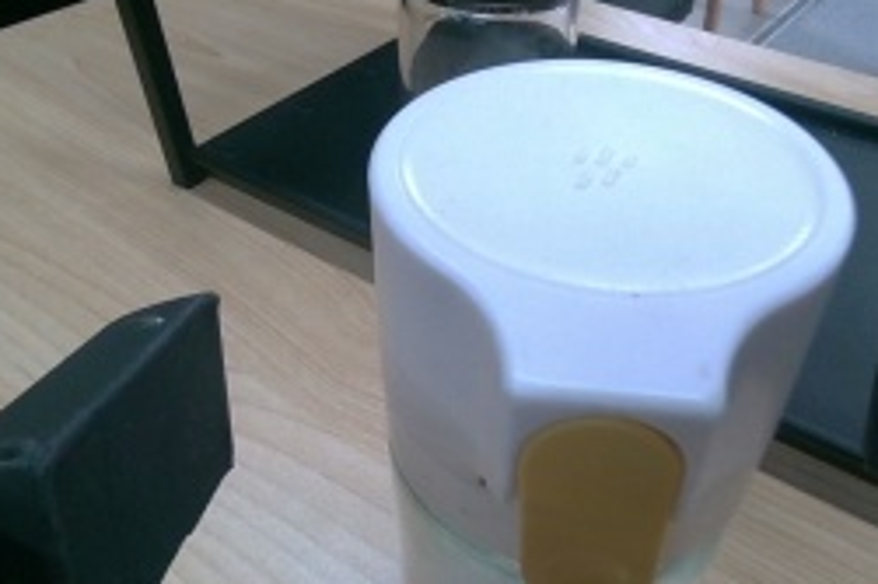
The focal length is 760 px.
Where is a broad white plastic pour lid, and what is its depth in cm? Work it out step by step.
Pixel: (613, 211)
Endpoints: (379, 304), (817, 313)
Span in pixels = √((817 − 379)² + (313 − 304)²) = 438 px
Real span ≈ 5.1 cm
Distance = focal length × real span / span in pixels = 760 × 5.1 / 438 = 8.8 cm
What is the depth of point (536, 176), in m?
0.092
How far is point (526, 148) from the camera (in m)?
0.097
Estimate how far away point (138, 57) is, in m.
0.278
